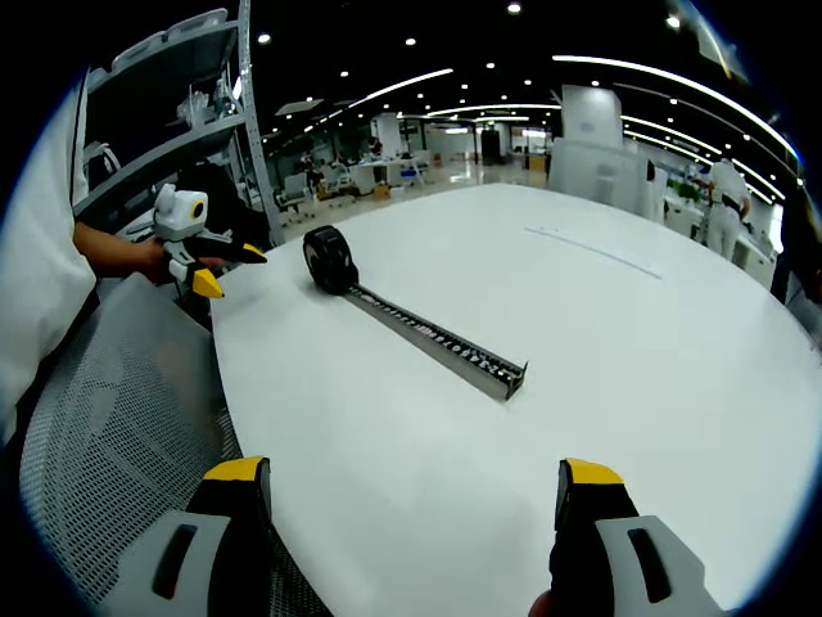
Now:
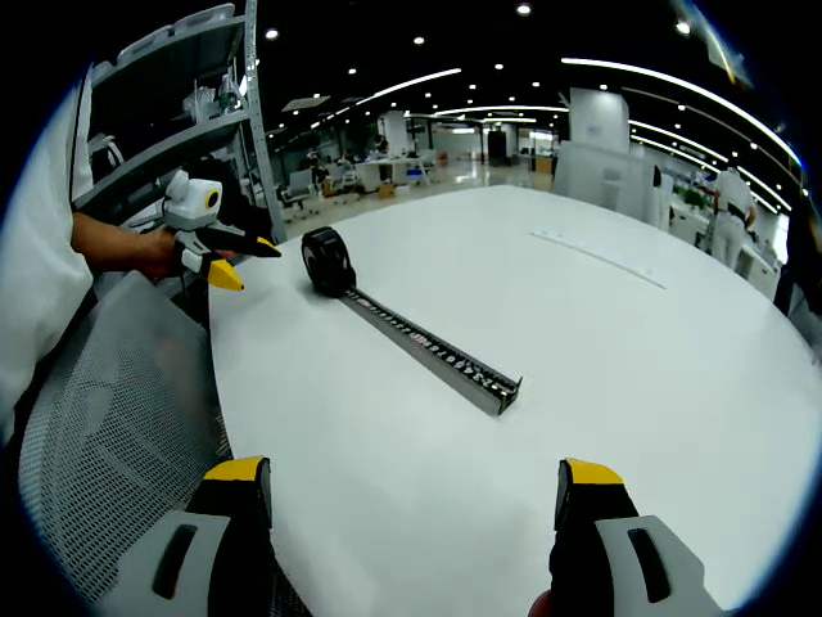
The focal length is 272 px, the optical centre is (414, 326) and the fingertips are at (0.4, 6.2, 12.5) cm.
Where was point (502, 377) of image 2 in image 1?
[508, 363]
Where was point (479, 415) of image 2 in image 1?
[485, 402]
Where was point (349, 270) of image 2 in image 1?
[352, 267]
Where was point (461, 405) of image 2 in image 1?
[467, 393]
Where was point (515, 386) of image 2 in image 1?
[521, 371]
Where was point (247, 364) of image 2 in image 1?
[248, 362]
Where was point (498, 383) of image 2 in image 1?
[505, 369]
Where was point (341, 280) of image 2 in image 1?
[343, 278]
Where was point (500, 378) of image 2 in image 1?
[506, 364]
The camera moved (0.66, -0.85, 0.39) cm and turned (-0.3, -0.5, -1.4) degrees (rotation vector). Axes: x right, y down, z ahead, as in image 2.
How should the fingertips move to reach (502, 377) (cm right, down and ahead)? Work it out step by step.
In image 1: (508, 363)
Lens distortion: small
Corrected for the turn = (508, 363) rotated by (0.3, 0.5, 1.4) degrees = (510, 364)
Shift in y = 364 − 377 = -13 px
Pixels from centre = 364 − 326 = 38 px
Depth = (focal length × move down − pixels from centre × move ahead) / shift = (272 × (-0.85) − 38 × 0.39) / (-13) = (-231.2 − 14.82) / (-13) = -246.02 / (-13) = 18.9 cm
Right of the camera ≈ 6.4 cm
Down from the camera ≈ 3.7 cm
Offset = (right, down, depth) − fingertips = (6.4, 3.7, 18.9) − (0.4, 6.2, 12.5) = (6.0, -2.5, 6.4) cm
Between the fingers? no
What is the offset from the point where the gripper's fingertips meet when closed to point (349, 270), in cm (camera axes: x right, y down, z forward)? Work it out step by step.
In image 1: (352, 267)
Lens distortion: small
Corrected for the turn = (352, 267) rotated by (0.3, 0.5, 1.4) degrees = (356, 264)
Shift in x = 356 − 349 = 7 px, too small to triangulate
Depth ≈ 34.0 cm
Right of the camera ≈ -8.3 cm
Down from the camera ≈ -7.2 cm
Offset = (right, down, depth) − fingertips = (-8.3, -7.2, 34.0) − (0.4, 6.2, 12.5) = (-8.7, -13.4, 21.5) cm
Between the fingers? no
